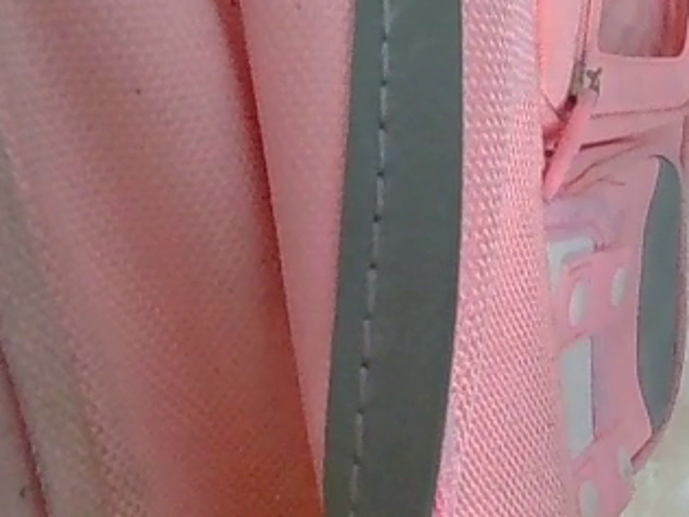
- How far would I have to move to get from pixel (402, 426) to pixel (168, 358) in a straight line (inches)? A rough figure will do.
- About 1 inch
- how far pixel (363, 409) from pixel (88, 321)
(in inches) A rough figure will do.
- About 1 inch
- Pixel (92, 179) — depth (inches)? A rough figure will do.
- About 3 inches
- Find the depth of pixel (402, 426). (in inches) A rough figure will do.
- About 3 inches
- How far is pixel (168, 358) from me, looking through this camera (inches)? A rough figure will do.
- About 3 inches
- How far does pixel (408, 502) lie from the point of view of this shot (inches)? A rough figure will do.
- About 3 inches
